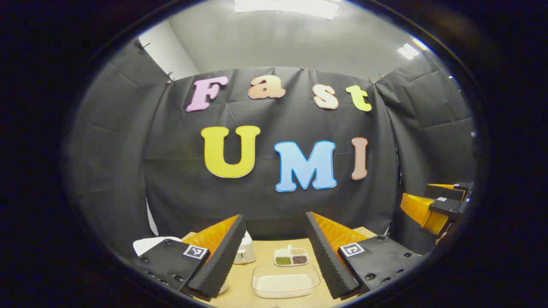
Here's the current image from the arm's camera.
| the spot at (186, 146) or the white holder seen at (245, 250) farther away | the spot at (186, 146) |
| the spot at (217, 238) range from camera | 8.8cm |
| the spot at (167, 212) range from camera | 67.0cm |
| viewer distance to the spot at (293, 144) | 78.6cm |
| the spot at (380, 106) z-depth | 68.9cm |
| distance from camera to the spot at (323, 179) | 77.7cm |
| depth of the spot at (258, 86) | 81.7cm |
